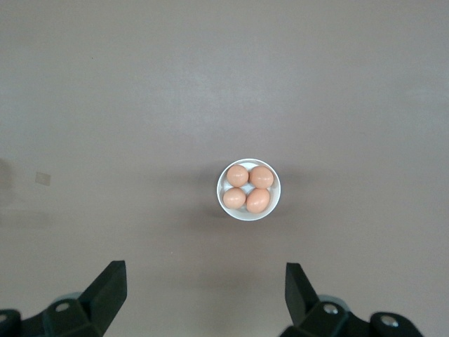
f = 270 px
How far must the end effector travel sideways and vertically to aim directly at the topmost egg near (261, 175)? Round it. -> right: 8 cm; up: 1 cm
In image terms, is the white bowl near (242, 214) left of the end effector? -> no
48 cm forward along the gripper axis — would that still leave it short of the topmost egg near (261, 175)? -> no
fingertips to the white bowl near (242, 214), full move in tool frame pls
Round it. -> right: 5 cm; down: 7 cm; forward: 36 cm
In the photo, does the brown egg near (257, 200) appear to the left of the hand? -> no
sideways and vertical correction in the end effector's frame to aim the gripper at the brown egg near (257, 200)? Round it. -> right: 7 cm; down: 4 cm
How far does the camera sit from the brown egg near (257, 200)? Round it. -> roughly 51 cm
